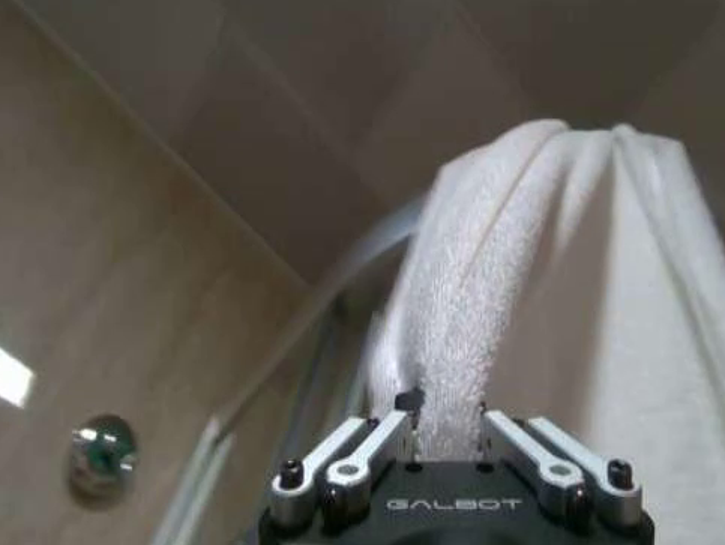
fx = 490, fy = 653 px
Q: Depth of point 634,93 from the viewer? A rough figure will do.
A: approx. 75 cm
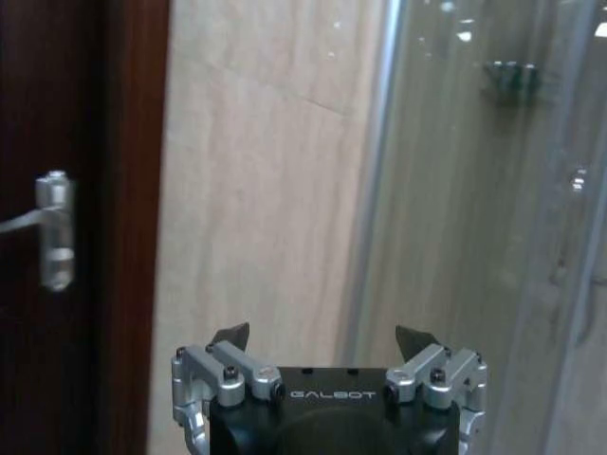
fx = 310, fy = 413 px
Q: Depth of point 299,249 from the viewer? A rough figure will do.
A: approx. 67 cm
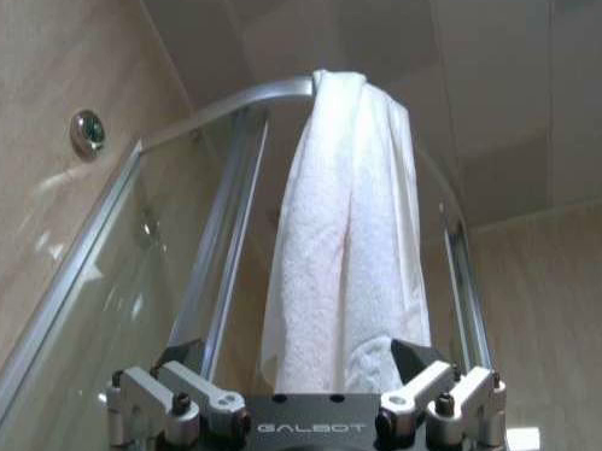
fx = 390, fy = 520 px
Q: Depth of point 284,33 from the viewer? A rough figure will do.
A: approx. 128 cm
